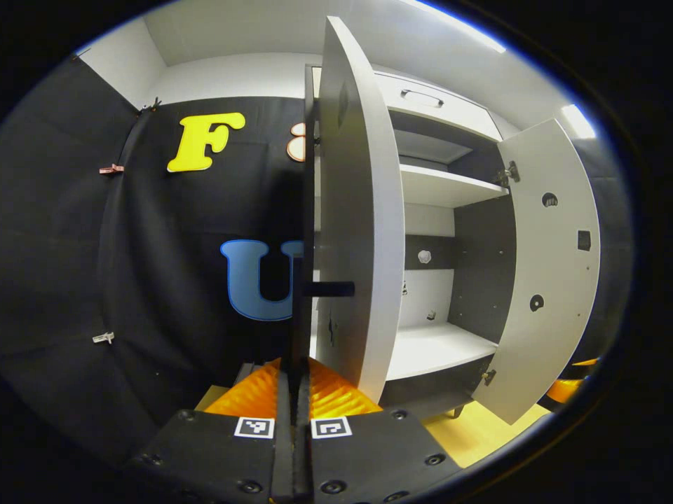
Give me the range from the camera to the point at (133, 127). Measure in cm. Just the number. 43
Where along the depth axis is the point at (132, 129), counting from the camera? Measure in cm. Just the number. 43
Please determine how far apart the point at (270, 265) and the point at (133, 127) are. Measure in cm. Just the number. 80
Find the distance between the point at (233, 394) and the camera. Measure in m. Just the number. 0.08
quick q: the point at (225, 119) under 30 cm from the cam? no
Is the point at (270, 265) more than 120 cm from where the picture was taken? no
